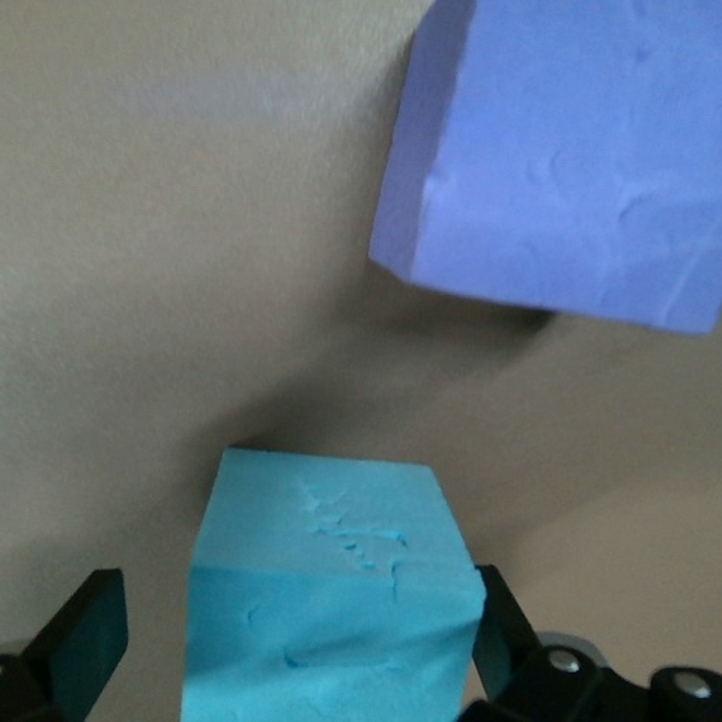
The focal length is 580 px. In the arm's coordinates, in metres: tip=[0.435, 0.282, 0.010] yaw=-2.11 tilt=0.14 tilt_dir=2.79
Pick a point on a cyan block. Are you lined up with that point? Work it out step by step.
Cyan block: at (337, 593)
Spot straight below the gripper: (297, 575)
Offset right in the picture ≈ 0.010 m
Offset up in the picture ≈ 0.025 m (measured parallel to the ground, though from here the point appears below the landing spot)
Picture right, in the arm's axes = (cos(yaw), sin(yaw)) = (cos(-2.11), sin(-2.11)) = (-0.513, -0.858)
Picture up, in the arm's axes = (-sin(yaw), cos(yaw)) = (0.858, -0.513)
Move = offset right * picture right + offset up * picture up = 0.010 * (-0.513, -0.858) + 0.025 * (0.858, -0.513) = (0.016, -0.021) m
Goal = tip + move = (0.435, 0.282) + (0.016, -0.021) = (0.451, 0.261) m
Length of the move = sqrt(0.016^2 + (-0.021)^2) = 0.026 m
Lined up (within 0.02 m)? 0.026 >= 0.02, so no
